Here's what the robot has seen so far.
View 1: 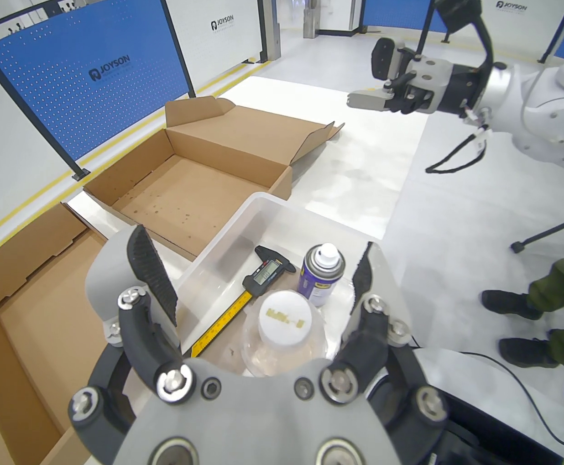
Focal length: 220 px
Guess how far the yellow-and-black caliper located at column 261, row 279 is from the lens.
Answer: about 0.307m
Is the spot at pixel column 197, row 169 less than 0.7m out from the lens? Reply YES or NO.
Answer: YES
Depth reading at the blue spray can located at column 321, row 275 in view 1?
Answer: about 0.225m
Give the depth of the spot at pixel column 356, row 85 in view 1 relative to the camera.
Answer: about 2.491m
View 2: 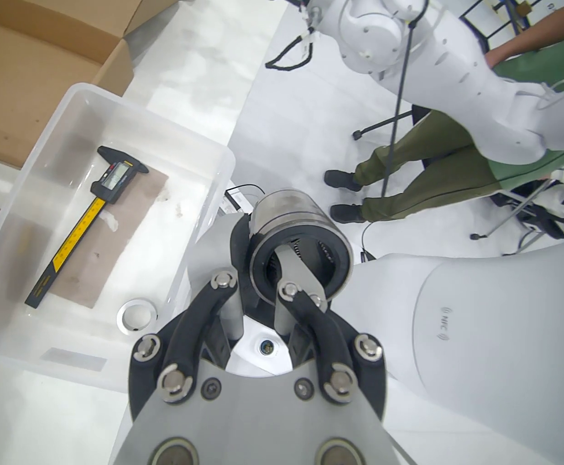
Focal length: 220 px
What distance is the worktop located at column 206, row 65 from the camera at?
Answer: about 0.378m
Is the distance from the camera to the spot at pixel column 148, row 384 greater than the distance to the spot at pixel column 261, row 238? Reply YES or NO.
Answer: NO
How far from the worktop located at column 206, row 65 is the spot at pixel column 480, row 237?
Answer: about 2.381m
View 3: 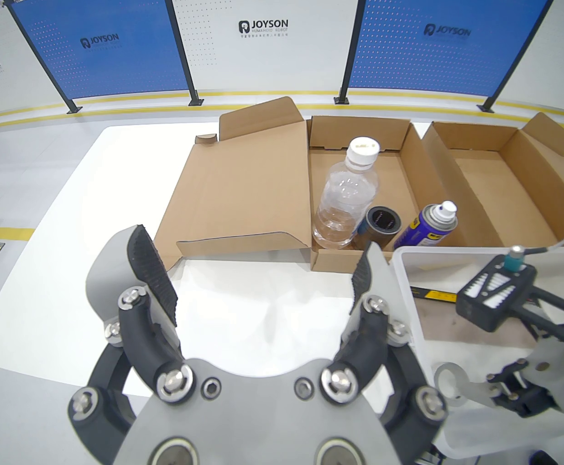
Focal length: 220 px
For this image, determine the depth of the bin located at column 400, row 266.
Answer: about 0.256m
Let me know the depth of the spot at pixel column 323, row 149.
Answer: about 0.508m
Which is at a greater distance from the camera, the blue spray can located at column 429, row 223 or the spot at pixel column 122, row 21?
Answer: the spot at pixel column 122, row 21
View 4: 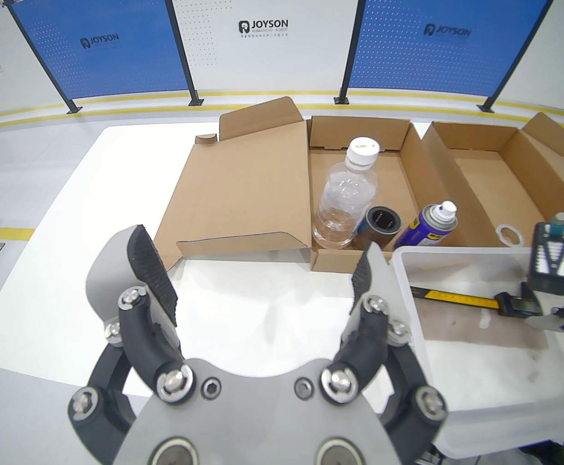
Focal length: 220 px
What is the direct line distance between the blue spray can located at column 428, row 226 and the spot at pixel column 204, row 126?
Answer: about 0.545m
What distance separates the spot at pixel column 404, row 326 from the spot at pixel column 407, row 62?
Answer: about 2.616m
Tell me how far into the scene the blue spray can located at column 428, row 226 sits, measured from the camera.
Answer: about 0.295m
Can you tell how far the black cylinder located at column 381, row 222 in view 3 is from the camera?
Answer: about 0.336m
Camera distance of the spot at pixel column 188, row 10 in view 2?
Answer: about 0.377m
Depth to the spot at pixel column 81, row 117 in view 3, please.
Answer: about 2.081m
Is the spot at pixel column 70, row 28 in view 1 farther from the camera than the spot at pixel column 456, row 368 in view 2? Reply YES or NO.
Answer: YES
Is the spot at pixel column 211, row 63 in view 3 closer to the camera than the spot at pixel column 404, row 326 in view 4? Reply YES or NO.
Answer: NO
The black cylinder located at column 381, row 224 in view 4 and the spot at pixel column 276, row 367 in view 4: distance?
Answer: about 0.250m
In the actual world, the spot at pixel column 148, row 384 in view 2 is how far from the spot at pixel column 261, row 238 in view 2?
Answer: about 0.077m
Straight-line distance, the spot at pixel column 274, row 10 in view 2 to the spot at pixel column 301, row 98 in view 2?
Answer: about 1.001m
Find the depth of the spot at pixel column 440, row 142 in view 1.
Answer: about 1.775m
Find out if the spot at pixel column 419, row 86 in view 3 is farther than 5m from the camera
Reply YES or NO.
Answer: NO
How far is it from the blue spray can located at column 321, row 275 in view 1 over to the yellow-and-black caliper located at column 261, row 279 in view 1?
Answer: about 0.110m
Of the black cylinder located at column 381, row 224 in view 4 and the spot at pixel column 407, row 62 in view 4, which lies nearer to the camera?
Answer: the black cylinder located at column 381, row 224 in view 4
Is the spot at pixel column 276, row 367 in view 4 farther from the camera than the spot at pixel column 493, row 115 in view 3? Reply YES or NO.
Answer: NO
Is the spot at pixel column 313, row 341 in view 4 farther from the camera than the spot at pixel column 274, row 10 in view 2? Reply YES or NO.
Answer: NO
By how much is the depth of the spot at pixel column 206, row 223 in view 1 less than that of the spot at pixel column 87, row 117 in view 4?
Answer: 1.676m
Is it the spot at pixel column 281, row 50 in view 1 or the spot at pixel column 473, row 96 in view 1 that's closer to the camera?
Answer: the spot at pixel column 473, row 96 in view 1
